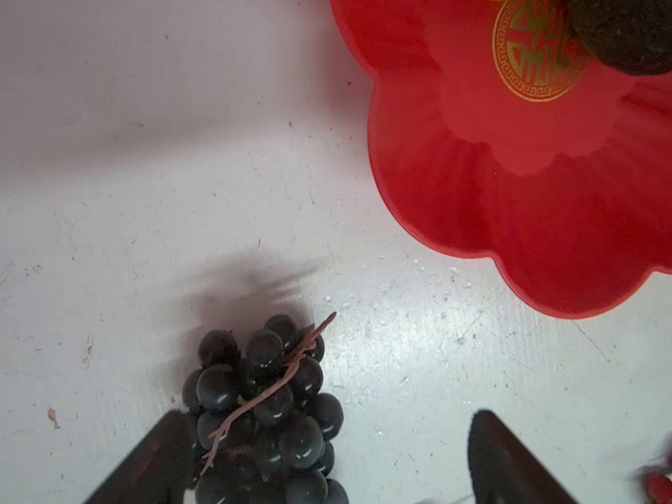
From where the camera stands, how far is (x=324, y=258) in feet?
0.716

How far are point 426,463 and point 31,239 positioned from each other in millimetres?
243

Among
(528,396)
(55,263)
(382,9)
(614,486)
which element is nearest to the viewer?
(382,9)

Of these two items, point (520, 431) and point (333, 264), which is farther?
point (520, 431)

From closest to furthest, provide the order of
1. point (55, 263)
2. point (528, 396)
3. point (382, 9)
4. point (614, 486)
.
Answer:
point (382, 9)
point (55, 263)
point (528, 396)
point (614, 486)

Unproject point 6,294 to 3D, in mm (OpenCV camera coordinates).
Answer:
(-155, 18, 190)

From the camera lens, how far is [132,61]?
0.586ft

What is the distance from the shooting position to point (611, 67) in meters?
0.206

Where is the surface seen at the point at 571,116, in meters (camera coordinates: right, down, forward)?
(0.135, -0.073, 0.228)

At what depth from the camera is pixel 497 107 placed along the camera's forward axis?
0.218 metres

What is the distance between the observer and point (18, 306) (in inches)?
7.55

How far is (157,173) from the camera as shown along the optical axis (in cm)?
19.1

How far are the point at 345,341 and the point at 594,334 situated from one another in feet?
0.527

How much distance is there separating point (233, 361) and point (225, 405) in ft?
0.072

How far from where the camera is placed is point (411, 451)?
255mm

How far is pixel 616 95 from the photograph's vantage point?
231 millimetres

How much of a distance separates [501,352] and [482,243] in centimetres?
9.8

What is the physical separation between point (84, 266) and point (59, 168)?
0.045 meters

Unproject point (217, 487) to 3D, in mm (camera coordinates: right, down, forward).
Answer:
(-52, 95, 187)

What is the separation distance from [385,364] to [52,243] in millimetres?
180

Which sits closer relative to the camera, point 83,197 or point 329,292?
point 83,197

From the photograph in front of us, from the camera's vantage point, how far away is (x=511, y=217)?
208mm

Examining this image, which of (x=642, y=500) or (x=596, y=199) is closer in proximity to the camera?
(x=596, y=199)
